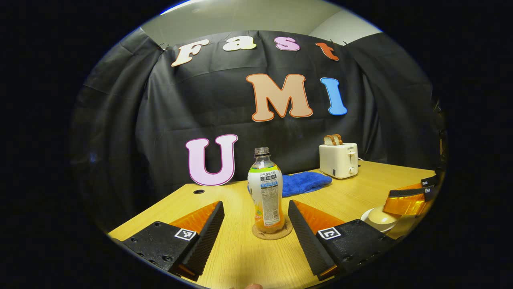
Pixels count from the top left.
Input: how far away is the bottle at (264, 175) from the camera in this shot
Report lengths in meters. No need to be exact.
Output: Roughly 0.19 meters
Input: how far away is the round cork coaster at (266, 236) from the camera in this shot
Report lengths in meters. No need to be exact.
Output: Roughly 0.21 meters
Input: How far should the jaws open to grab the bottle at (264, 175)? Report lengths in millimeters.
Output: Roughly 54 millimeters
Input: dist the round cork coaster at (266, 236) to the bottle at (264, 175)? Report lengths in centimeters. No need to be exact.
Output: Roughly 16 centimeters
